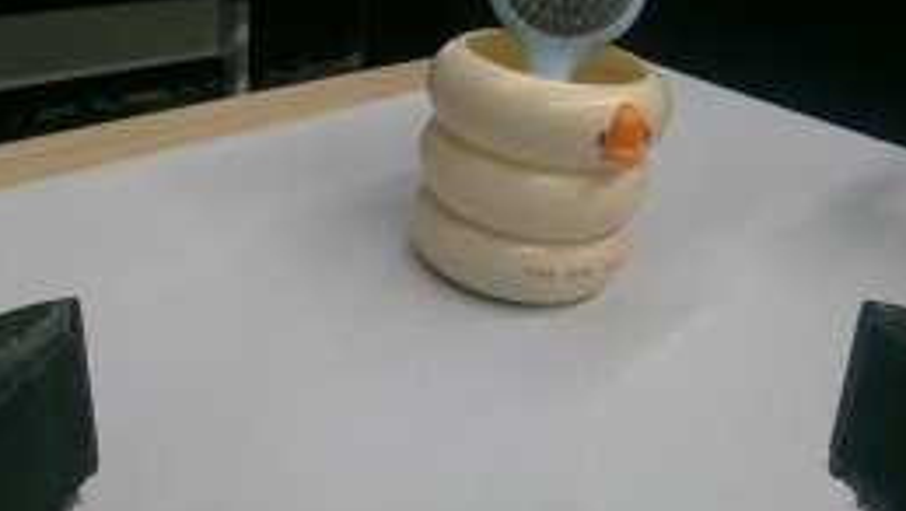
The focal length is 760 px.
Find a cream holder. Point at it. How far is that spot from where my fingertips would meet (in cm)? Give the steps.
Where the fingertips would meet: pixel (464, 320), depth ≈ 11.2 cm
Cream holder: pixel (536, 145), depth ≈ 29.1 cm
Ahead = object depth - fingertip depth = 29.1 - 11.2 = 17.9 cm
Right of the fingertips ≈ 4.5 cm
Down from the fingertips ≈ -5.6 cm
Total distance = sqrt(ahead^2 + right^2 + down^2) = sqrt(17.9^2 + 4.5^2 + (-5.6)^2) = 19.3 cm
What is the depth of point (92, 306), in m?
0.298
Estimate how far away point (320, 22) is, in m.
2.555
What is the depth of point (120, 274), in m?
0.320
